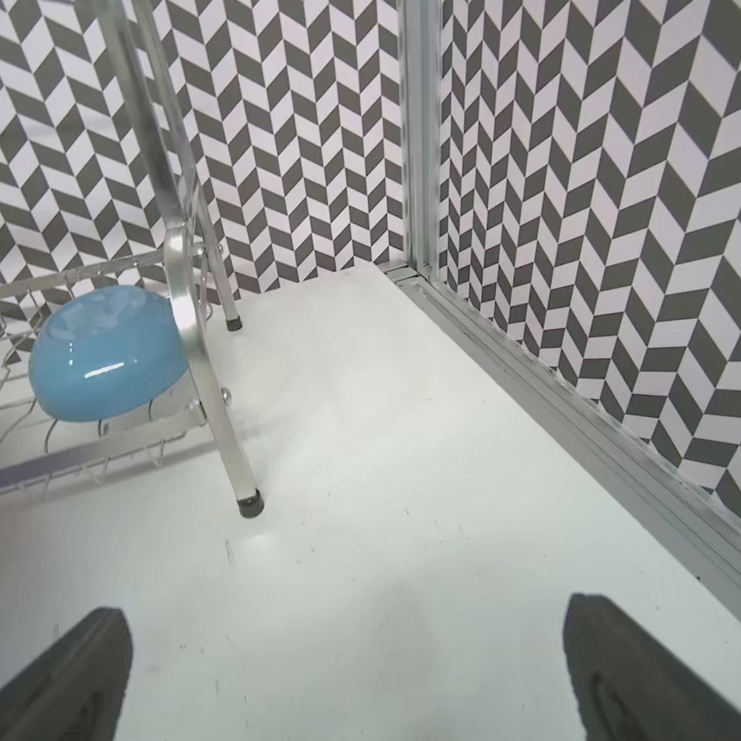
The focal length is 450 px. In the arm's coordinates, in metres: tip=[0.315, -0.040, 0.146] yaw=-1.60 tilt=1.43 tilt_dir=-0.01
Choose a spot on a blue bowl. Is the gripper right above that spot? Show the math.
Blue bowl: at (107, 358)
Spot straight below the gripper: below the picture
Offset right in the picture ≈ -0.148 m
Offset up in the picture ≈ 0.187 m
Picture right, in the arm's axes = (cos(yaw), sin(yaw)) = (cos(-1.60), sin(-1.60)) = (-0.029, -1.000)
Picture up, in the arm's axes = (-sin(yaw), cos(yaw)) = (1.000, -0.029)
Move = offset right × picture right + offset up × picture up = -0.148 × (-0.029, -1.000) + 0.187 × (1.000, -0.029) = (0.191, 0.143) m
New position = tip + move = (0.315, -0.040) + (0.191, 0.143) = (0.506, 0.103) m
Distance to move = √(0.191² + 0.143²) = 0.239 m
Lined up (within 0.02 m)? 0.239 ≥ 0.02, so no
